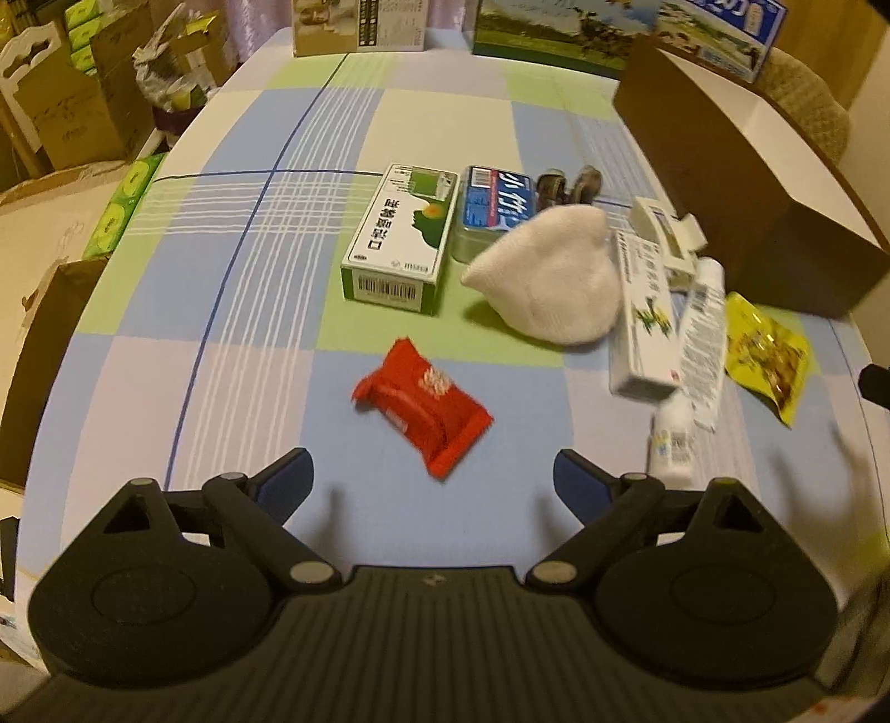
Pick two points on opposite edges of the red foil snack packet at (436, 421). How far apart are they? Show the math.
Real size ≈ 6.2 cm
Edges: (377, 368), (468, 451)
Size in the image = √((468 - 377)² + (451 - 368)²) = 123 px
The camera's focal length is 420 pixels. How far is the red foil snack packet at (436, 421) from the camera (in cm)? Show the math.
Depth = focal length × real size / size in the image = 420 × 6.2 / 123 = 21.2 cm
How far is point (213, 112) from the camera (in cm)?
35.7
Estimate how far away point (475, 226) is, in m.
0.254
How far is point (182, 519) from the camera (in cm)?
8.0
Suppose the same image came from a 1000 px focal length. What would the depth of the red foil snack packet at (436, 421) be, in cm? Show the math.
Depth = focal length × real size / size in the image = 1000 × 6.2 / 123 = 50.4 cm
